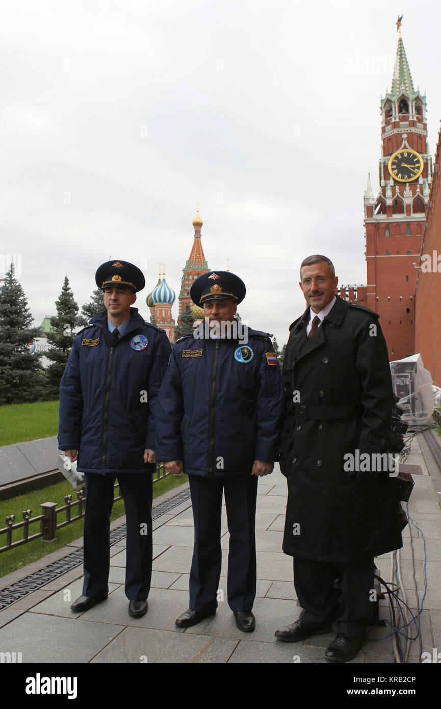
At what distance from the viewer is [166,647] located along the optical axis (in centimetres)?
292

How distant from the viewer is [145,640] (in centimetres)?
300

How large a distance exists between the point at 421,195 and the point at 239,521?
59641mm

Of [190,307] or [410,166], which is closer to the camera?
[190,307]

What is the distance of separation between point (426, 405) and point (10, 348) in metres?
15.2

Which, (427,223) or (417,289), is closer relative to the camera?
(427,223)

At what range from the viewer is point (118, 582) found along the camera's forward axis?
3949mm

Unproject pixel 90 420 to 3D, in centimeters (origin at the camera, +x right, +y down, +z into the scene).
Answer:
(-87, 44, 357)

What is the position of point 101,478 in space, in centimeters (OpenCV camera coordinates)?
(-79, 82, 355)

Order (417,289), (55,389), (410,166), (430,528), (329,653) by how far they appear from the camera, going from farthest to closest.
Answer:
(410,166), (417,289), (55,389), (430,528), (329,653)

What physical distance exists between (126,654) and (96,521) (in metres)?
0.92

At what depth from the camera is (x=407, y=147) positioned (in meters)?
61.2

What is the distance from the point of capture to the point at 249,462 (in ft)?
10.6

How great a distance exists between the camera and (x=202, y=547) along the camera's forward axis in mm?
3271

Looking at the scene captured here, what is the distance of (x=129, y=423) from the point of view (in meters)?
3.50

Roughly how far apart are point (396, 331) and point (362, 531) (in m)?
51.7

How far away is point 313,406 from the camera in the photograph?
2996mm

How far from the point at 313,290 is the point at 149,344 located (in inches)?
47.0

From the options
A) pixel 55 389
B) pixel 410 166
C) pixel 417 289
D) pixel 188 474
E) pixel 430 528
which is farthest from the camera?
pixel 410 166

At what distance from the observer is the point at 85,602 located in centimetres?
346

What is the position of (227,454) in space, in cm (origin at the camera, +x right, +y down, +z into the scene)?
(4, 60, 320)

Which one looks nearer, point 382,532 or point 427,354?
point 382,532
